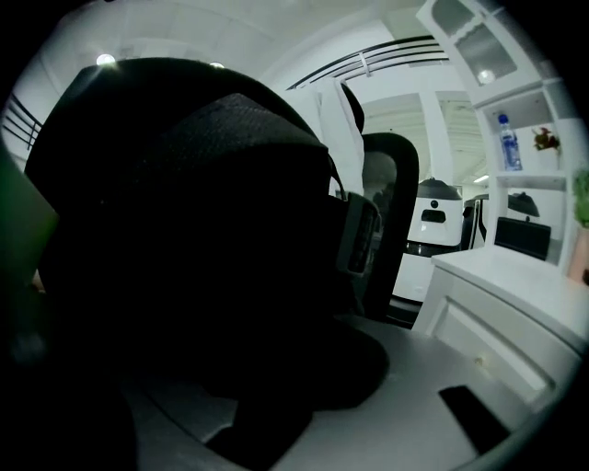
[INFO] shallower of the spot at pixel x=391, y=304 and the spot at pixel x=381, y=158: the spot at pixel x=381, y=158
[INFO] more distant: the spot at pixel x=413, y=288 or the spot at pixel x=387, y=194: the spot at pixel x=413, y=288
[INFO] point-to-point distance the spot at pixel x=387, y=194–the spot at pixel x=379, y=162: 68 millimetres
